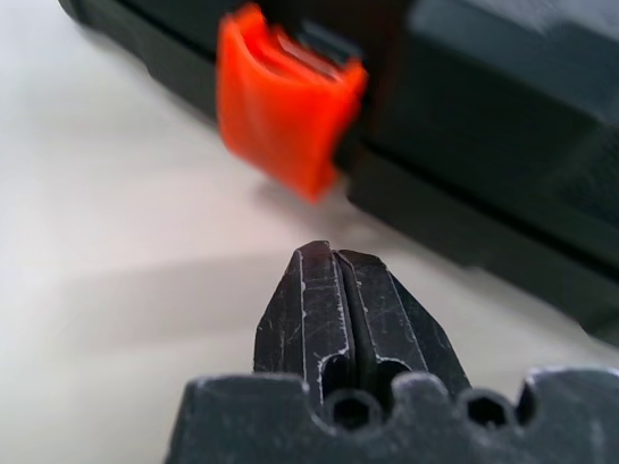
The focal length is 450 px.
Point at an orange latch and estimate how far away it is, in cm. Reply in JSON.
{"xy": [283, 100], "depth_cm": 8.7}
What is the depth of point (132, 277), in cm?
10.6
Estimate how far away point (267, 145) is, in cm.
9.8
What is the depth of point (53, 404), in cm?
9.2
